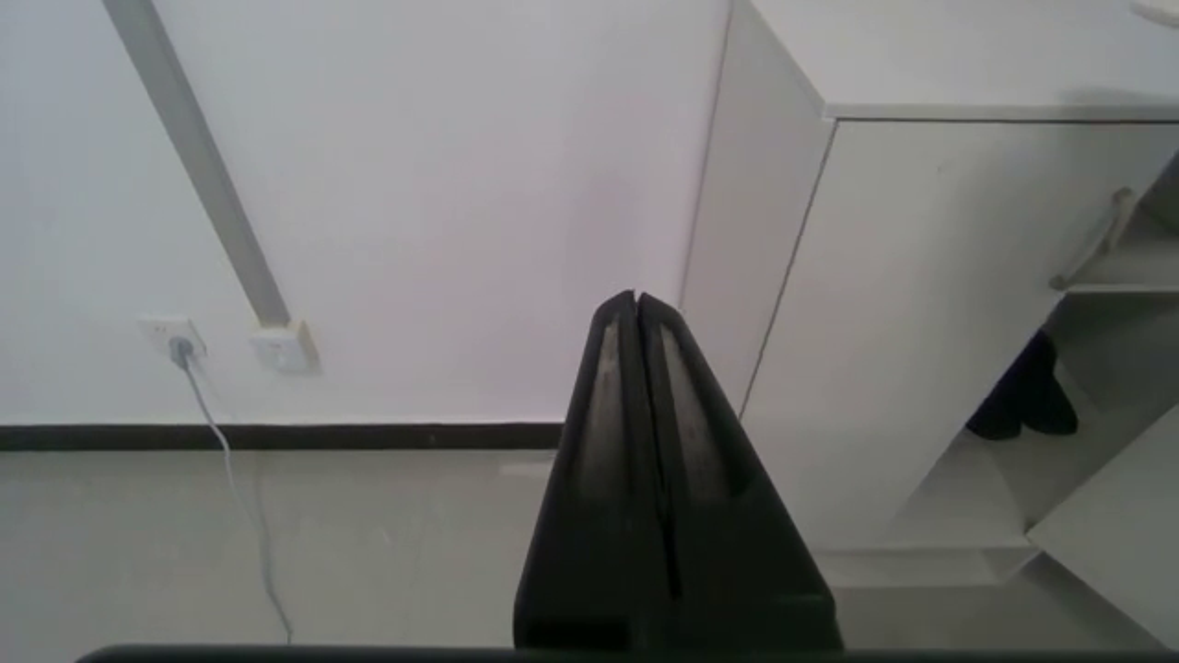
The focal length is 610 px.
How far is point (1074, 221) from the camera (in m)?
0.423
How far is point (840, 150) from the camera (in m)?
0.369
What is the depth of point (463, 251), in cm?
75.9
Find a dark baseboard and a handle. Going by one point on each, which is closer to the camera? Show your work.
Dark baseboard: at (382, 435), depth ≈ 101.2 cm
Handle: at (1124, 203), depth ≈ 41.0 cm
Depths: 41.0 < 101.2
Closer to the camera: handle
